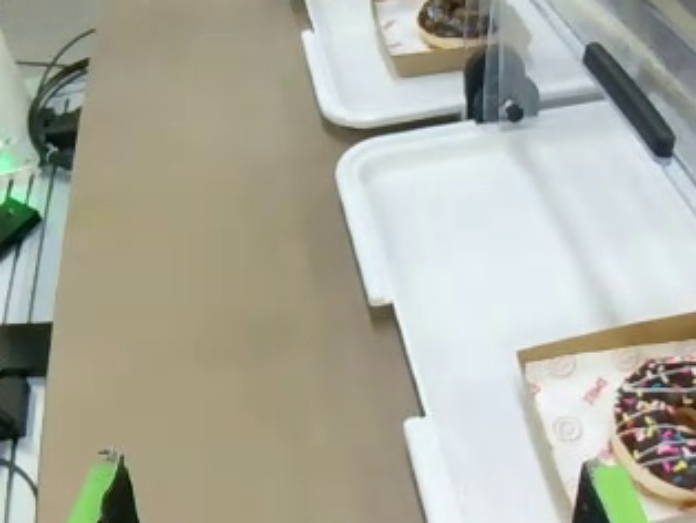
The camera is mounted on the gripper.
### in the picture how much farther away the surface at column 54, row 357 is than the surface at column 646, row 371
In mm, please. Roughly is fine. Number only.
108

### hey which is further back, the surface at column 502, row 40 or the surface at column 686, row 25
surface at column 686, row 25

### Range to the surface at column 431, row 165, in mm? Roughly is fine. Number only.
663

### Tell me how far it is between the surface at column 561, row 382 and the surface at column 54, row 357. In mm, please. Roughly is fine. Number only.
361

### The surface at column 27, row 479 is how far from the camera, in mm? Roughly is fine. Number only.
659

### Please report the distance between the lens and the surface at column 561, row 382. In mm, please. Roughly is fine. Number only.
494

